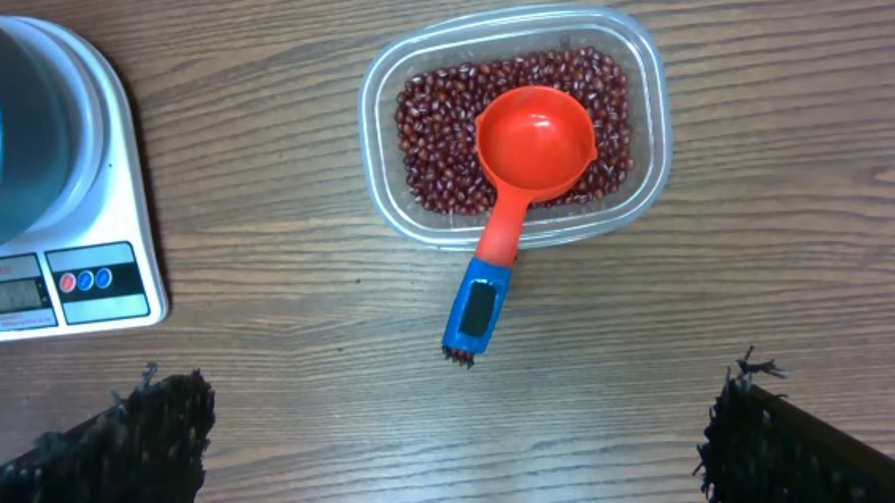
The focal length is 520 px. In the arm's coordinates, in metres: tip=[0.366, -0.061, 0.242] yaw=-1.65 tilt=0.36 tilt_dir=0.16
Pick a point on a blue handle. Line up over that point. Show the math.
Blue handle: pixel (476, 310)
Where the gripper would land: (498, 258)
Error right in the image: about -0.010 m
Error up in the image: about -0.025 m
Image right, in the arm's axes = (cos(yaw), sin(yaw)) = (cos(-1.65), sin(-1.65)) = (-0.079, -0.997)
Image up, in the arm's axes = (-sin(yaw), cos(yaw)) = (0.997, -0.079)
Move = error right * image right + error up * image up = -0.010 * (-0.079, -0.997) + (-0.025) * (0.997, -0.079) = (-0.024, 0.012) m
Goal = tip + move = (0.366, -0.061) + (-0.024, 0.012) = (0.342, -0.049) m
Length of the move = sqrt((-0.024)^2 + 0.012^2) = 0.027 m
Lined up before moving (within 0.02 m)? 0.027 >= 0.02, so no
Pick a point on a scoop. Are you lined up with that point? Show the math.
Scoop: pixel (537, 130)
Where the gripper would land: (498, 258)
Error right in the image: about 0.020 m
Error up in the image: about 0.067 m
Image right, in the arm's axes = (cos(yaw), sin(yaw)) = (cos(-1.65), sin(-1.65)) = (-0.079, -0.997)
Image up, in the arm's axes = (-sin(yaw), cos(yaw)) = (0.997, -0.079)
Move = error right * image right + error up * image up = 0.020 * (-0.079, -0.997) + 0.067 * (0.997, -0.079) = (0.065, -0.025) m
Goal = tip + move = (0.366, -0.061) + (0.065, -0.025) = (0.431, -0.086) m
Length of the move = sqrt(0.065^2 + (-0.025)^2) = 0.070 m
Lined up (within 0.02 m)? 0.070 >= 0.02, so no
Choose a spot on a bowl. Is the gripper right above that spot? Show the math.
Bowl: pixel (505, 34)
Where the gripper would land: (498, 258)
Error right in the image: about 0.002 m
Error up in the image: about 0.116 m
Image right, in the arm's axes = (cos(yaw), sin(yaw)) = (cos(-1.65), sin(-1.65)) = (-0.079, -0.997)
Image up, in the arm's axes = (-sin(yaw), cos(yaw)) = (0.997, -0.079)
Move = error right * image right + error up * image up = 0.002 * (-0.079, -0.997) + 0.116 * (0.997, -0.079) = (0.115, -0.011) m
Goal = tip + move = (0.366, -0.061) + (0.115, -0.011) = (0.481, -0.072) m
Length of the move = sqrt(0.115^2 + (-0.011)^2) = 0.116 m
Lined up (within 0.02 m)? 0.116 >= 0.02, so no
